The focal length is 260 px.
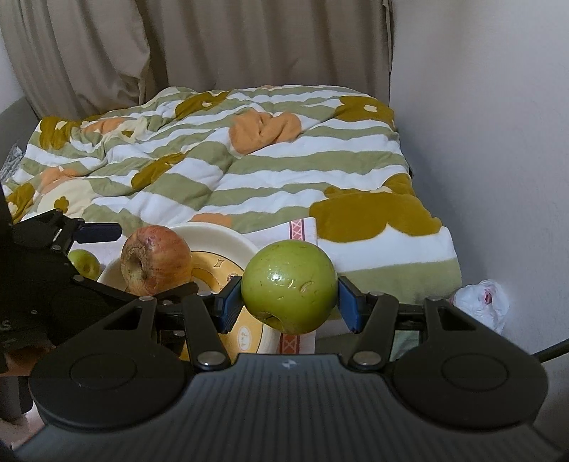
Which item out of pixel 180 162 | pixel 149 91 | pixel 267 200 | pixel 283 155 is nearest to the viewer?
pixel 267 200

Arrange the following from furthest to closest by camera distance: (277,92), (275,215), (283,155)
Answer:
(277,92)
(283,155)
(275,215)

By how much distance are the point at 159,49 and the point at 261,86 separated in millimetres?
566

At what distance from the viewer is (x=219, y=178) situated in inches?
26.52

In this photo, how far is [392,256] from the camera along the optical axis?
36.7cm

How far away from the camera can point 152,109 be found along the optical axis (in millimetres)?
1001

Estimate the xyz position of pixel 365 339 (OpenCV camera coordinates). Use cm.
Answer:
(2.1, 3.3, 6.7)

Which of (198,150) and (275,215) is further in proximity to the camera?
(198,150)

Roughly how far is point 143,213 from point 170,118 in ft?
1.899

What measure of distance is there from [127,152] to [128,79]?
1.966 ft

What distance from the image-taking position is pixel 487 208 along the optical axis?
19.62 inches

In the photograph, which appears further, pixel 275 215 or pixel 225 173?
pixel 225 173

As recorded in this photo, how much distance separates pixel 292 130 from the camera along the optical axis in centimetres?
76.6

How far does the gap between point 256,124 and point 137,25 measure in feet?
2.722

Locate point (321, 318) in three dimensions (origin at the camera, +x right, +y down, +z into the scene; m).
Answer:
(0.015, 0.046, 0.118)

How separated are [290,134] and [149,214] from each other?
1.501ft

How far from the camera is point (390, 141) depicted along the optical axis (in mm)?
688

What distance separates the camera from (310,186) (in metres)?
0.574

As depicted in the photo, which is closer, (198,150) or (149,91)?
(198,150)

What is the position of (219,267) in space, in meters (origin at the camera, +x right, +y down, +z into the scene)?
(-0.069, 0.048, 0.260)

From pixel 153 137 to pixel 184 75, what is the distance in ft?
1.658

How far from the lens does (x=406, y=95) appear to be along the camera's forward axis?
879 millimetres

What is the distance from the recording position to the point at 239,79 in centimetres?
117.9
